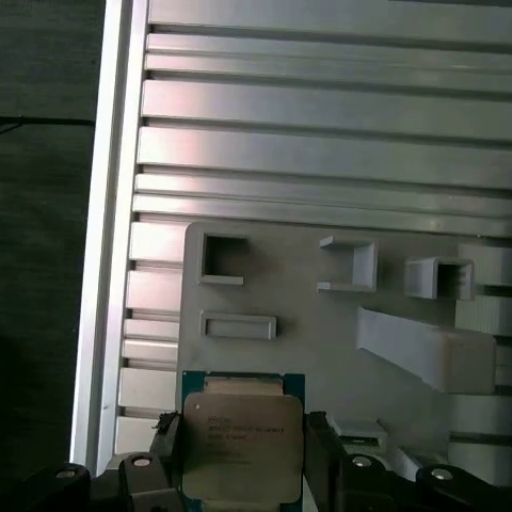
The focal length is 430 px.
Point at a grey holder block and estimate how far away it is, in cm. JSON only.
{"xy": [432, 277], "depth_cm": 29.6}
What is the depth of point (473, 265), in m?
0.29
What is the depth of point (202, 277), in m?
0.30
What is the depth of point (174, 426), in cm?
14.3
